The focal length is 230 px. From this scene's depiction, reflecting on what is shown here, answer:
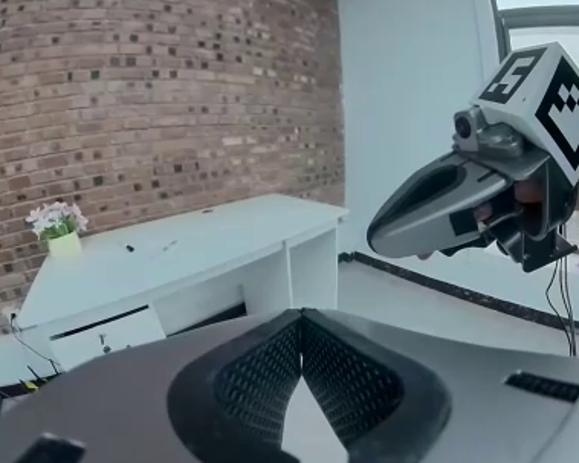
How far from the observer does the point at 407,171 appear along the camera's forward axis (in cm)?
152.2

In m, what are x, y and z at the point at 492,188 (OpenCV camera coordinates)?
(0.124, -0.022, 0.111)

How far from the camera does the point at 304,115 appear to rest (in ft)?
4.924

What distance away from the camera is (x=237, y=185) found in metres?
1.341

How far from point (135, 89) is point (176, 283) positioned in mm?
929

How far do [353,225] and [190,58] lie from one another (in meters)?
1.772

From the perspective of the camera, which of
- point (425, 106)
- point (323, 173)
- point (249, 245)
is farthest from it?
point (323, 173)

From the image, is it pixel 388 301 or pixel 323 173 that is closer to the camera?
pixel 388 301

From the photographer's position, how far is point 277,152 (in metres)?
1.445

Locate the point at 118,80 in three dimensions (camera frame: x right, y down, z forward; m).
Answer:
(-0.805, -0.660, 0.788)

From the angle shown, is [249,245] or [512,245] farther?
[249,245]

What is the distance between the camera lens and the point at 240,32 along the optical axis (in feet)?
3.417

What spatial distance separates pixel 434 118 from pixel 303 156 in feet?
3.122

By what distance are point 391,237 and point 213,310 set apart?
4.642 feet

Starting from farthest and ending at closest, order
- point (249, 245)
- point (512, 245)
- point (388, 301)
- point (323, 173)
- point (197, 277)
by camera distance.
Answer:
point (323, 173) > point (388, 301) > point (249, 245) > point (197, 277) > point (512, 245)

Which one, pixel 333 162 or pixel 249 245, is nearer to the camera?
pixel 249 245

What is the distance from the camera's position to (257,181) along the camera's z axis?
1.417m

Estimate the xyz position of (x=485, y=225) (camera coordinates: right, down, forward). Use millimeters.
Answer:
(132, 0, 128)

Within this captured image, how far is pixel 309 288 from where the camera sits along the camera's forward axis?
4.408ft

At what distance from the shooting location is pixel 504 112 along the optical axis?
9.9cm

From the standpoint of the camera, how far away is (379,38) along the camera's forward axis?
4.200ft

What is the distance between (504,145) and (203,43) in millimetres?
1404

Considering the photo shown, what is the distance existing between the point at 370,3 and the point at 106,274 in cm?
227.8
